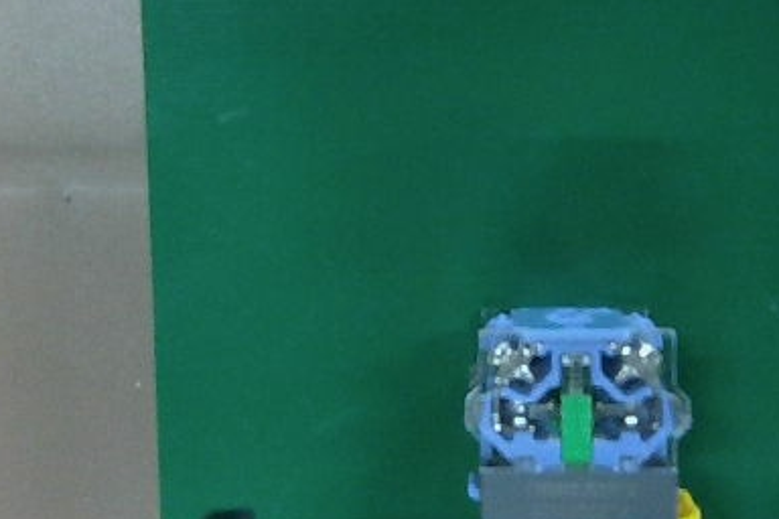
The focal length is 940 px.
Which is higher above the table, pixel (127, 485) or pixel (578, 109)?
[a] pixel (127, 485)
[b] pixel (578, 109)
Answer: b
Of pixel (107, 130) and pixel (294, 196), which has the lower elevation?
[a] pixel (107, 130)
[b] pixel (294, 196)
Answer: a
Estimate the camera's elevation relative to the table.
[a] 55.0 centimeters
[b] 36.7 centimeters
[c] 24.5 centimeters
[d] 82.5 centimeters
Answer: c
